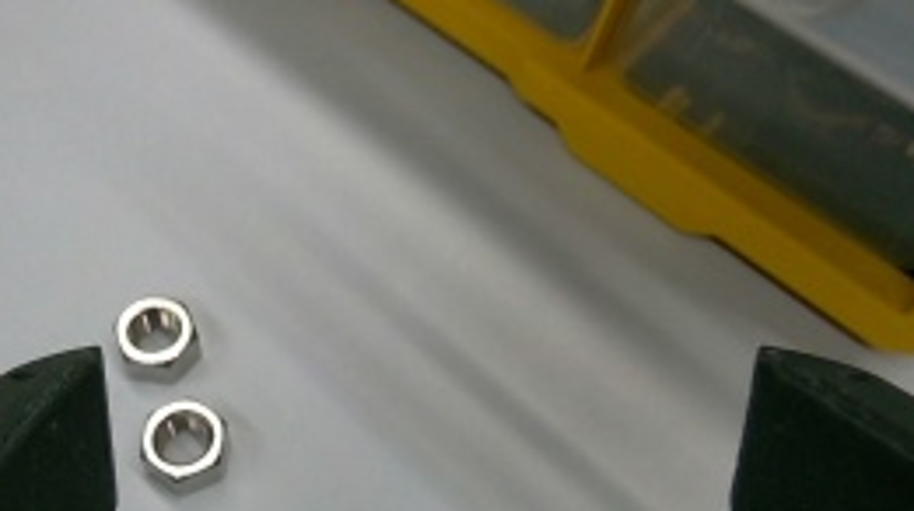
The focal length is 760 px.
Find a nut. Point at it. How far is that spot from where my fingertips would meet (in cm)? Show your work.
Where the fingertips would meet: pixel (416, 380), depth ≈ 11.2 cm
Nut: pixel (159, 341), depth ≈ 21.7 cm
Ahead = object depth − fingertip depth = 21.7 − 11.2 = 10.5 cm
Right of the fingertips ≈ -6.5 cm
Down from the fingertips ≈ -0.5 cm
Distance = √(ahead² + right² + down²) = √(10.5² + (-6.5)² + (-0.5)²) = 12.4 cm
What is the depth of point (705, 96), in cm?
23.0
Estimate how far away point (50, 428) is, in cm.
8.0
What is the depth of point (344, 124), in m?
0.263
